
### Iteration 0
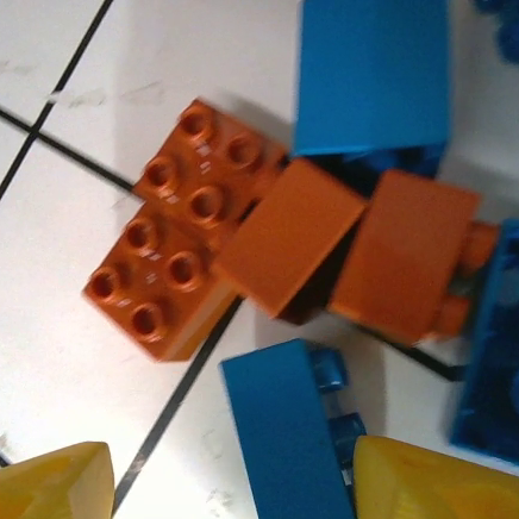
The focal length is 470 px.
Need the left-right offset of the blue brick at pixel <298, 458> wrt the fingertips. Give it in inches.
right by 0.5

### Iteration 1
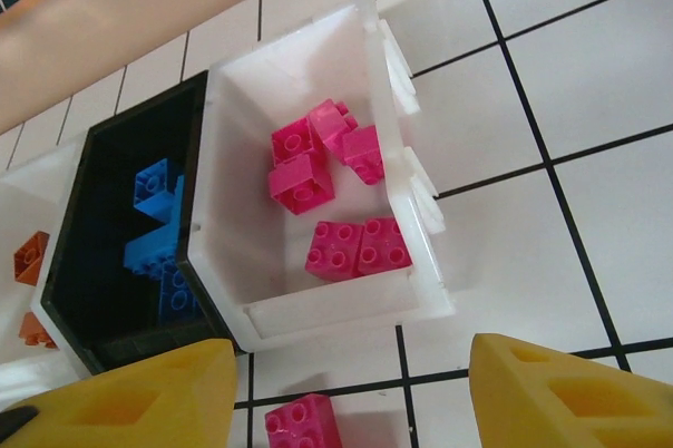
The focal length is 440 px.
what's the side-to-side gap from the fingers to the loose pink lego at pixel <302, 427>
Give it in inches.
left by 0.9
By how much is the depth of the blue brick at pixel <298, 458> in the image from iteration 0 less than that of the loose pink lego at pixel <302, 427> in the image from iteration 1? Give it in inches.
5.1
